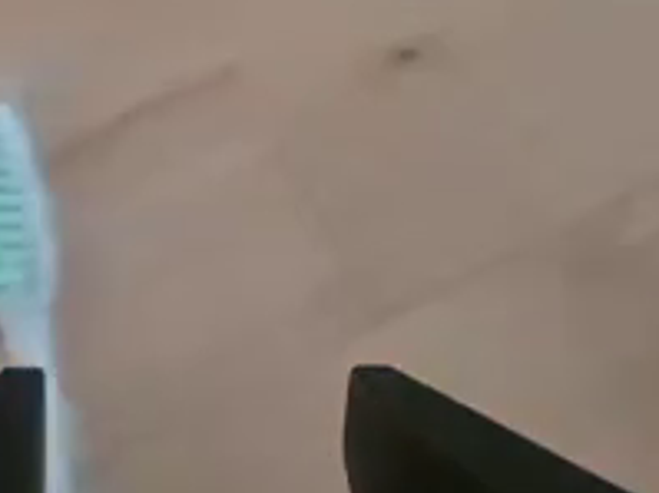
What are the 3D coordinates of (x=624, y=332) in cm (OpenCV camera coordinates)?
(4.1, 1.2, 16.6)

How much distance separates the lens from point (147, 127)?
0.509ft

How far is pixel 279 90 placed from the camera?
162mm

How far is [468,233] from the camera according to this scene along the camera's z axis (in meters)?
0.164

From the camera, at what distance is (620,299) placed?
0.167 metres

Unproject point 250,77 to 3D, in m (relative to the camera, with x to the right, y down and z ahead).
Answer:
(-0.012, -0.025, 0.161)

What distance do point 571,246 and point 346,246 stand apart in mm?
33

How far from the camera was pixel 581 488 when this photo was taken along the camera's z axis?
0.083 meters

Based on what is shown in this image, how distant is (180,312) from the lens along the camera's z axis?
5.92 inches

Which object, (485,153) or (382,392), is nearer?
(382,392)

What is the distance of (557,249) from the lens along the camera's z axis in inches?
6.56

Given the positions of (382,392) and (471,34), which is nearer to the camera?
(382,392)

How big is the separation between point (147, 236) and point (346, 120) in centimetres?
3.5

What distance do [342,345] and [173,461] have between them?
0.029 metres

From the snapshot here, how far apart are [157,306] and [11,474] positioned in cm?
6.9

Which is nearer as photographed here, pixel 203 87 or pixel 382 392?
pixel 382 392

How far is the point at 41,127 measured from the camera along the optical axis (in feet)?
0.496
